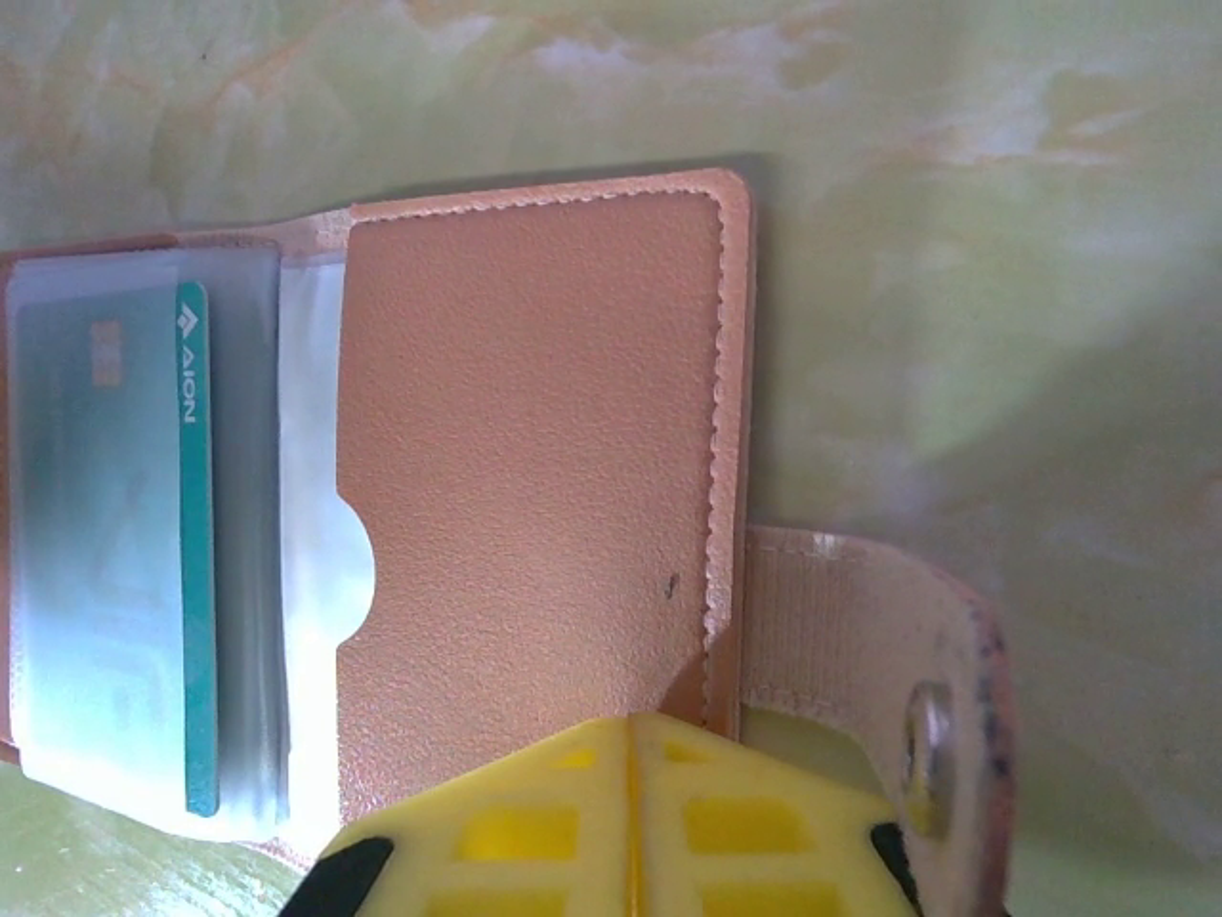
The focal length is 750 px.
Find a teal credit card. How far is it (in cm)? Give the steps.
Location: (111, 421)
Edges: (106, 295), (118, 772)
Apparent size = √((118 - 106)² + (772 - 295)²) = 477 px
True size ≈ 8.2 cm
Depth = focal length · true size / apparent size = 750 · 8.2 / 477 = 12.9 cm
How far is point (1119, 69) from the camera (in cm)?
7.3
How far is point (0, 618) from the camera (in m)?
0.147
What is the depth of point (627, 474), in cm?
9.1
